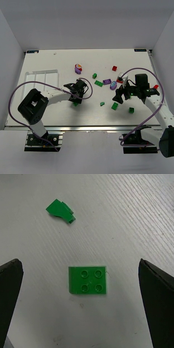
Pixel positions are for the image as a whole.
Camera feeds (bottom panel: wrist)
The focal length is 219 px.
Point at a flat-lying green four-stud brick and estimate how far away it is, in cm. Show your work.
Location: (87, 280)
Opposite edges: (87, 266), (87, 294)
Size in pixels = 294 - 266 = 28 px
Actual size ≈ 3.1 cm
Depth = focal length * actual size / size in pixels = 219 * 3.1 / 28 = 24.2 cm
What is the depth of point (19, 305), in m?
0.283
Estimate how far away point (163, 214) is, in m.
0.262
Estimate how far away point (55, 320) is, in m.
0.275
